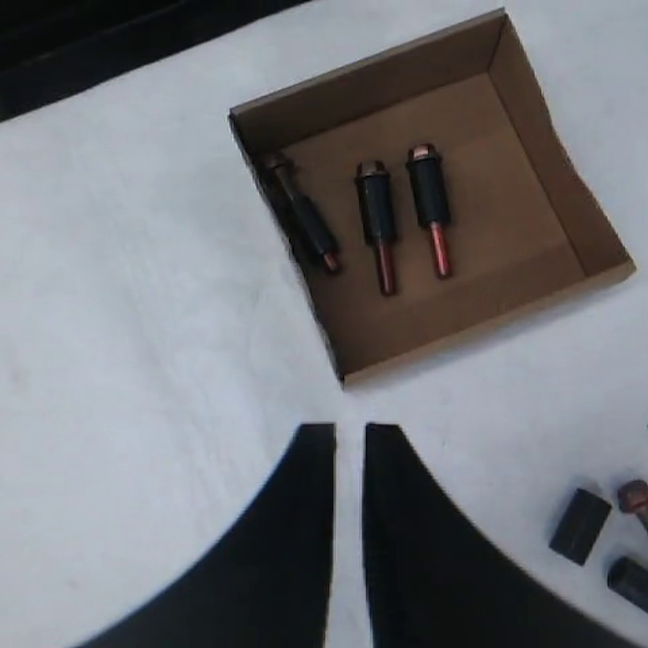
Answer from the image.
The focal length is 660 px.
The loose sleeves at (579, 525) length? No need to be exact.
3 cm
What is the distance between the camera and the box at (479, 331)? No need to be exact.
32 cm
